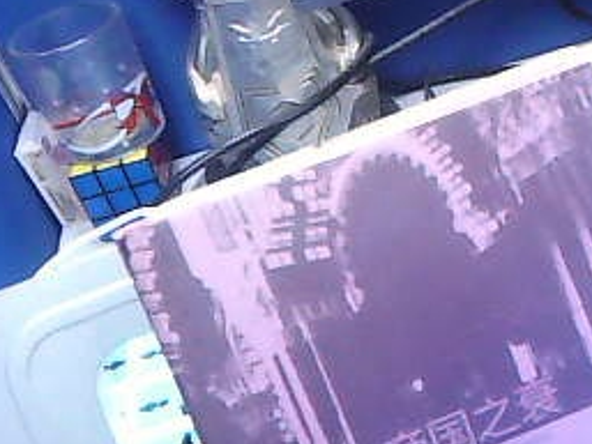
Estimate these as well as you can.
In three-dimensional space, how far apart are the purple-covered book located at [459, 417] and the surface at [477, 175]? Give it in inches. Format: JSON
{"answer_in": 2.9}

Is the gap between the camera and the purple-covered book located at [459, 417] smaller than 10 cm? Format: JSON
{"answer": false}

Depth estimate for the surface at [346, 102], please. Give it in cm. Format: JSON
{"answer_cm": 70.1}

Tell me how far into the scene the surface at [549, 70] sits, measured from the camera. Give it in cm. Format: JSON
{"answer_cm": 30.1}

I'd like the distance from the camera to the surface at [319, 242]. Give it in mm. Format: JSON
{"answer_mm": 300}

